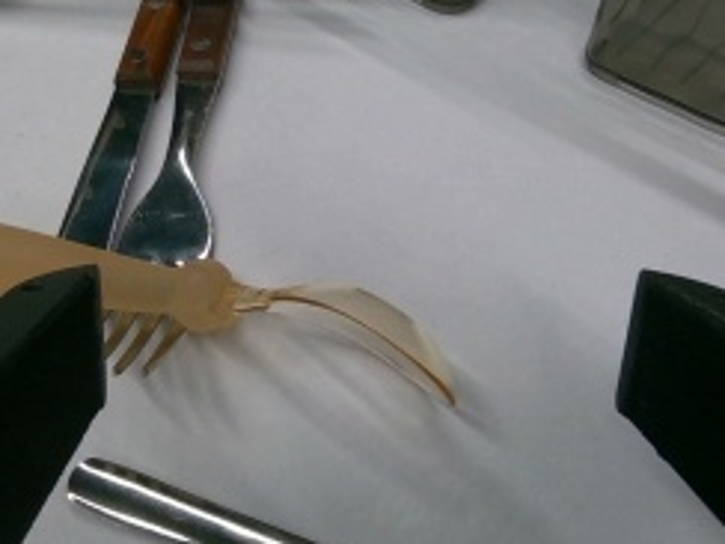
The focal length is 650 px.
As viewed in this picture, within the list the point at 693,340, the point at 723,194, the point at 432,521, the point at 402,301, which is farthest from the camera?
the point at 723,194

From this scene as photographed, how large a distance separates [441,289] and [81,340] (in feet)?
0.30

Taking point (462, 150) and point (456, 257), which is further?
point (462, 150)

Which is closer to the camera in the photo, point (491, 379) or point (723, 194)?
point (491, 379)

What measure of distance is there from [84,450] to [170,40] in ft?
0.42

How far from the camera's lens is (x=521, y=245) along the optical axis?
160 mm

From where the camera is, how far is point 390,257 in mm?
157

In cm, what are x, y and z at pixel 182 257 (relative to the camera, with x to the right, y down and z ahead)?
(-4.3, -0.4, 15.2)

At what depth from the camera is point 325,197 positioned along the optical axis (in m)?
0.17

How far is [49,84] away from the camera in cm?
19.3

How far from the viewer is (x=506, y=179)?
173 millimetres

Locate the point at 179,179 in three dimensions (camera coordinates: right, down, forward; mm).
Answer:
(-48, -24, 165)

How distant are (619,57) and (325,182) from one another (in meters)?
0.09

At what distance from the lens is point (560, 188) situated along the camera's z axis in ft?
0.56

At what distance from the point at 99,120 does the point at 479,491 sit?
0.472ft

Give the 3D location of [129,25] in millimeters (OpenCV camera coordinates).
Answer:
(-80, -84, 211)

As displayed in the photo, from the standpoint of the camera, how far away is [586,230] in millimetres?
164

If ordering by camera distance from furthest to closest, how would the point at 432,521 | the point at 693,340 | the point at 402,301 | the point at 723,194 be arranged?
the point at 723,194
the point at 402,301
the point at 432,521
the point at 693,340

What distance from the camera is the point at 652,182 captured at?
0.570 ft

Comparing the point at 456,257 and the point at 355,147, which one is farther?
the point at 355,147

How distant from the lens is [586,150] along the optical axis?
180mm

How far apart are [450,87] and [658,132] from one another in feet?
0.19

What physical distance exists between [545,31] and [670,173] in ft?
0.22
